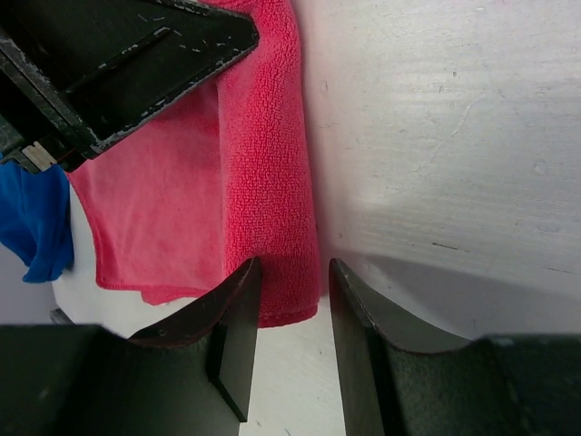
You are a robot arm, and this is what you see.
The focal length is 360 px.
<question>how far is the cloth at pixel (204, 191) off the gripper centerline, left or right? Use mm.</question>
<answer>55 left</answer>
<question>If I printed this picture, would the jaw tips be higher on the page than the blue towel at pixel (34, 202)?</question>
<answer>no</answer>
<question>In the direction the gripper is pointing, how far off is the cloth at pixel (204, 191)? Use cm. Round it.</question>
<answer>7</answer>
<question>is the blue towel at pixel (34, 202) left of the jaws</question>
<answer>yes</answer>
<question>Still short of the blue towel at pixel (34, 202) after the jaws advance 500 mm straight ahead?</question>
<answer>no</answer>
